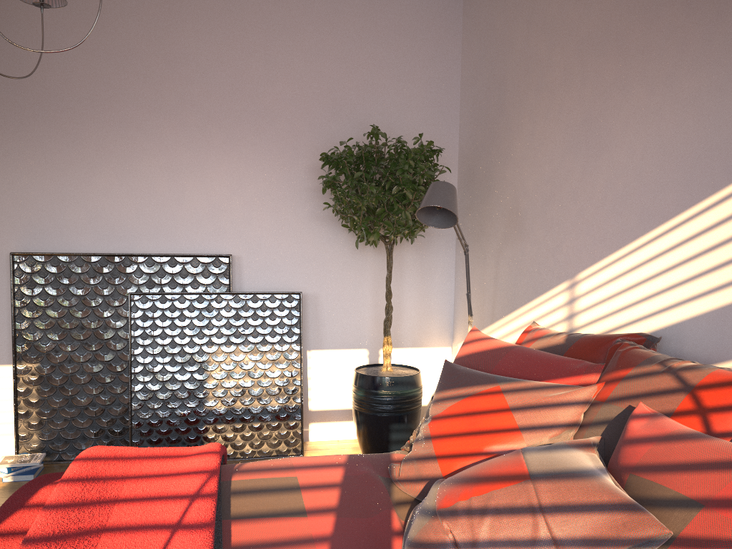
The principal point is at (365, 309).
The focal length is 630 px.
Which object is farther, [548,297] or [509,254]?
[509,254]

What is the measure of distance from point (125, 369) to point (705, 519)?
3349 mm

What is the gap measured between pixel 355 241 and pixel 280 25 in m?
1.41

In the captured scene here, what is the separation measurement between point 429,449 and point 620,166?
1.38m

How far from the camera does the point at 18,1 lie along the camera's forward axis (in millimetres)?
3586

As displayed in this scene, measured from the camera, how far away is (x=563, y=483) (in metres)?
1.39

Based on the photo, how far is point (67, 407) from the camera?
3.75 metres

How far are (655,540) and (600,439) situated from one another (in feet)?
2.12

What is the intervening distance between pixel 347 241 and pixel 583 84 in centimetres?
183

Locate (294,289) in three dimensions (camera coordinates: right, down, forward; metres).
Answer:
(-0.46, -0.13, 4.11)

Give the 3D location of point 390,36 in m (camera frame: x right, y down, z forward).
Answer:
(0.16, -1.75, 4.06)

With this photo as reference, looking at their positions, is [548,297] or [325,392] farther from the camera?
[325,392]

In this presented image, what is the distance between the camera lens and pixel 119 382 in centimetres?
381

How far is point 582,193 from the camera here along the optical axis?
2.79 m

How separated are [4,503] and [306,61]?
9.97 feet

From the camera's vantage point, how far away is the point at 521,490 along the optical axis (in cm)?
142

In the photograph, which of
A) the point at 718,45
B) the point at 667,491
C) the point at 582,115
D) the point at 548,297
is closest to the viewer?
the point at 667,491

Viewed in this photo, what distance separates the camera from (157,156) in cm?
384

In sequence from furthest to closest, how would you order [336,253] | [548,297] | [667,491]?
[336,253] → [548,297] → [667,491]

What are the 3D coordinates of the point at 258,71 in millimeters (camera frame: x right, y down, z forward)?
(-665, -1467, 3911)

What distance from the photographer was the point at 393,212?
359 centimetres

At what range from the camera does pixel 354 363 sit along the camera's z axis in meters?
4.25

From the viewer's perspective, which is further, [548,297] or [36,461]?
[36,461]
